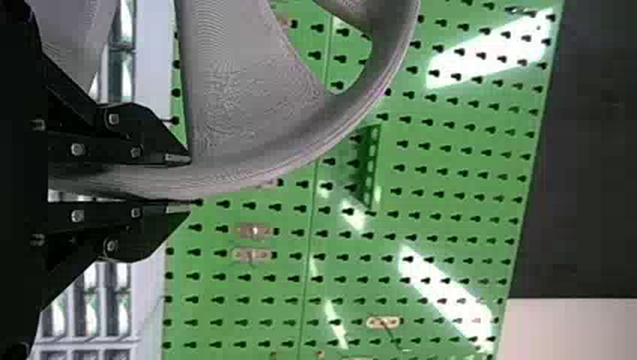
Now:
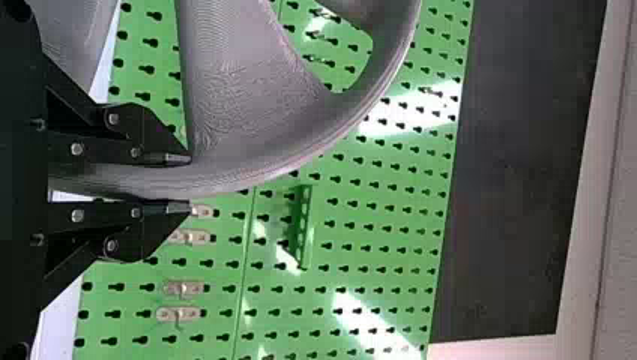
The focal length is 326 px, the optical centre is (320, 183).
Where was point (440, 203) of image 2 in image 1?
[528, 144]
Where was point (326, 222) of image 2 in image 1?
[396, 166]
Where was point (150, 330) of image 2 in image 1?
[227, 268]
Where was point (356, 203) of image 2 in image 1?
[429, 145]
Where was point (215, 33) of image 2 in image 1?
moved
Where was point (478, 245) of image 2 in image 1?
[571, 194]
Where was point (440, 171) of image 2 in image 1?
[529, 108]
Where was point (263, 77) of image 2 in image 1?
moved
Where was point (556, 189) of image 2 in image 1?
out of view
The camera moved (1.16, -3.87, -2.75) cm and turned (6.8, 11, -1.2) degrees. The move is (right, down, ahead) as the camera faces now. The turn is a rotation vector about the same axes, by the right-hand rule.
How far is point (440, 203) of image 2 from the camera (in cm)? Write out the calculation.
Same point in image 1: (528, 144)
Lens distortion: small
With the camera's turn undone = (528, 144) rotated by (-6.8, -11, 1.2) degrees = (448, 188)
Shift in y = 188 − 203 = -15 px
Pixels from centre = 188 − 183 = 5 px
Depth = (focal length × move down − pixels from centre × move ahead) / shift = (326 × (-3.87) − 5 × (-2.75)) / (-15) = (-1261.62 − (-13.75)) / (-15) = -1247.87 / (-15) = 83.2 cm
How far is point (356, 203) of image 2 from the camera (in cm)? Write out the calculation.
Same point in image 1: (429, 145)
Lens distortion: small
With the camera's turn undone = (429, 145) rotated by (-6.8, -11, 1.2) degrees = (363, 186)
Shift in y = 186 − 203 = -17 px
Pixels from centre = 186 − 183 = 3 px
Depth = (focal length × move down − pixels from centre × move ahead) / shift = (326 × (-3.87) − 3 × (-2.75)) / (-17) = (-1261.62 − (-8.25)) / (-17) = -1253.37 / (-17) = 73.7 cm
